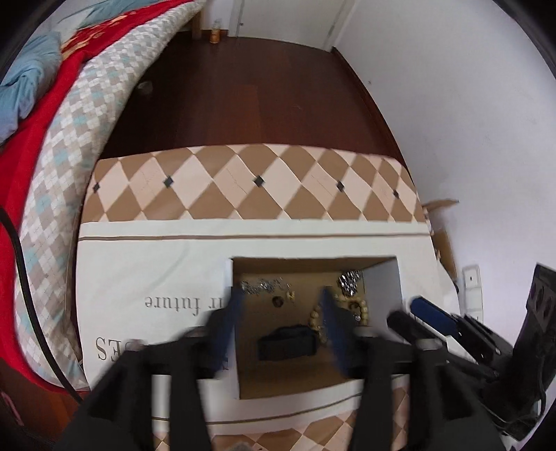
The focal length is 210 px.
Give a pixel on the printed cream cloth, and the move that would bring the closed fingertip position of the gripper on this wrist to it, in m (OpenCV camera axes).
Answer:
(155,277), offset (-0.139, 0.013, 0.077)

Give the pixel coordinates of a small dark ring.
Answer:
[277, 300]

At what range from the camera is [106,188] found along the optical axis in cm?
21.9

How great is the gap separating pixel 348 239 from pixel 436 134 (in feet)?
2.957

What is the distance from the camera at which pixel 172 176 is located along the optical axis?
0.247 metres

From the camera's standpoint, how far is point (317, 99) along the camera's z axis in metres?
1.060

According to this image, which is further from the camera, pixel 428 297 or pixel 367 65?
pixel 367 65

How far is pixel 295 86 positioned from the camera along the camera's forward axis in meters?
1.060

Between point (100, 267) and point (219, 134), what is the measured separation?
792 mm

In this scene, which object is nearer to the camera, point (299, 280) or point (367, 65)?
point (299, 280)

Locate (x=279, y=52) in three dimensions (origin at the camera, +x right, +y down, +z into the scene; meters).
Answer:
(-0.003, -1.418, 1.199)

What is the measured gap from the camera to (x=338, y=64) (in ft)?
4.408

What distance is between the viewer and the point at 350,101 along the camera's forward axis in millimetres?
1153

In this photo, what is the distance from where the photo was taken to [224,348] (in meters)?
0.081

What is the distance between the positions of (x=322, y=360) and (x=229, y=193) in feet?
0.777

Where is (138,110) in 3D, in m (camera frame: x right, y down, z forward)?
(-0.718, -0.640, 0.770)

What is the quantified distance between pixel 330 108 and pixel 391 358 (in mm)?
1299

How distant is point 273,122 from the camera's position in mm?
913
